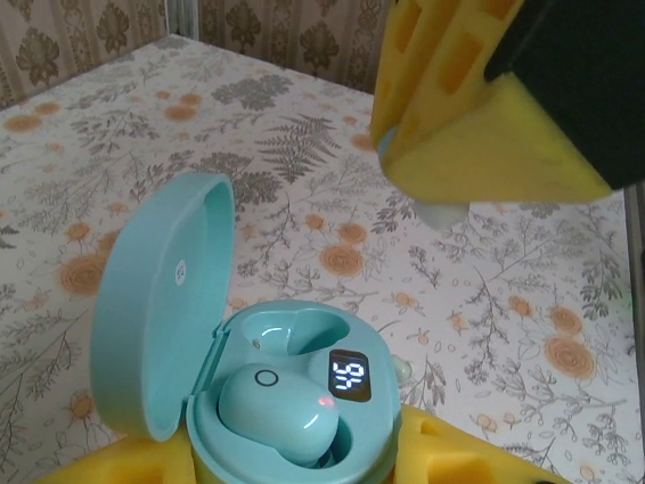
the tiny teal earbud how wide
Roughly 0.013 m.

How long is the tiny teal earbud in actual size?
Roughly 0.020 m.

The tiny teal earbud — depth?
Roughly 0.073 m.

Depth of the dark display from the viewer?
Roughly 0.087 m.

